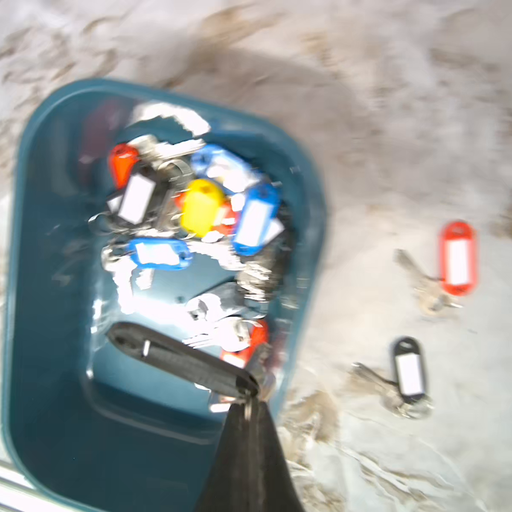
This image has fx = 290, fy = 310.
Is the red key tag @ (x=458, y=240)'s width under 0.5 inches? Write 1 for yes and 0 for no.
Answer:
0
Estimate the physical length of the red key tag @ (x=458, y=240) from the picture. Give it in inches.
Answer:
Best guess, 1.9 inches.
